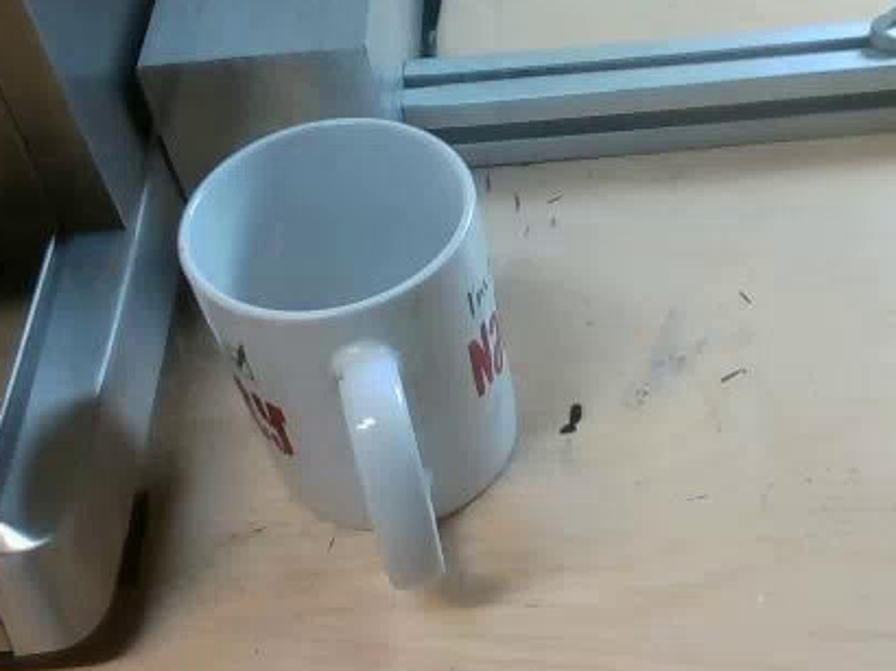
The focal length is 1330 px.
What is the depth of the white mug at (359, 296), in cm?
39.4
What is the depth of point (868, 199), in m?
0.498
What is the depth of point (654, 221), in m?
0.500
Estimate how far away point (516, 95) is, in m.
0.498
